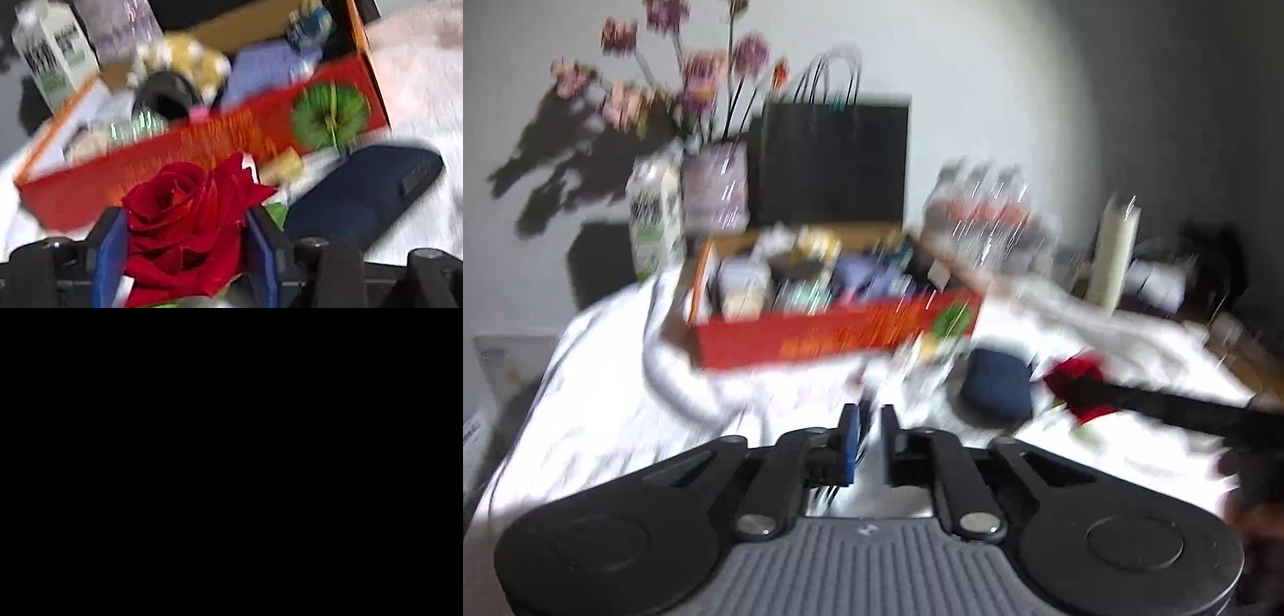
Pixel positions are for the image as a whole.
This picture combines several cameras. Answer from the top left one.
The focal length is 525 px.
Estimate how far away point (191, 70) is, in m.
0.48
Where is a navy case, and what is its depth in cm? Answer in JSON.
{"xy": [360, 201], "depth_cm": 24.7}
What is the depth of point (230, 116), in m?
0.37
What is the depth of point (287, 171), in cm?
35.7
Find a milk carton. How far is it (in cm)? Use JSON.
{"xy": [55, 53], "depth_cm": 70.8}
